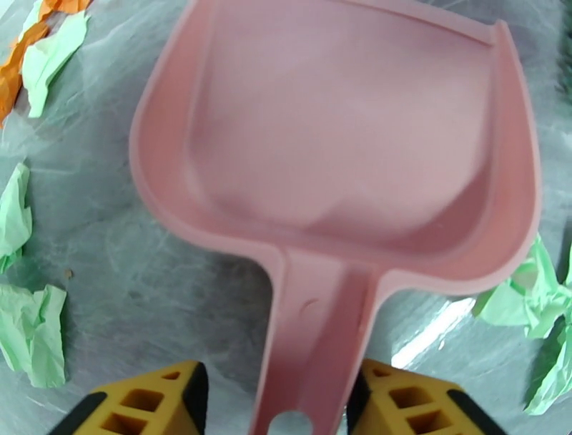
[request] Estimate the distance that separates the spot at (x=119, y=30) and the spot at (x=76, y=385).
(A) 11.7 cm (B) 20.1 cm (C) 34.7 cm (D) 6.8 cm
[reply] B
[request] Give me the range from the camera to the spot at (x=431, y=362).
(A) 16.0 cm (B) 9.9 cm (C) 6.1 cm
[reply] B
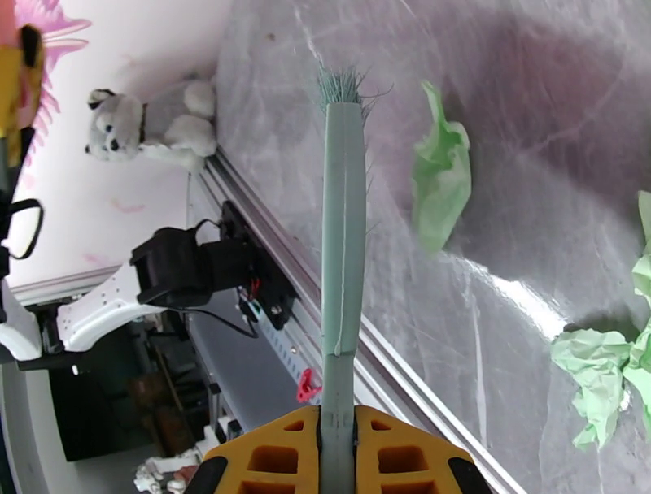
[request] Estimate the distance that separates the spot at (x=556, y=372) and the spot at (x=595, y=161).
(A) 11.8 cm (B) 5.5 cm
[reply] A
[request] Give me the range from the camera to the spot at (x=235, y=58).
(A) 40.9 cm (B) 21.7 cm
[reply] A
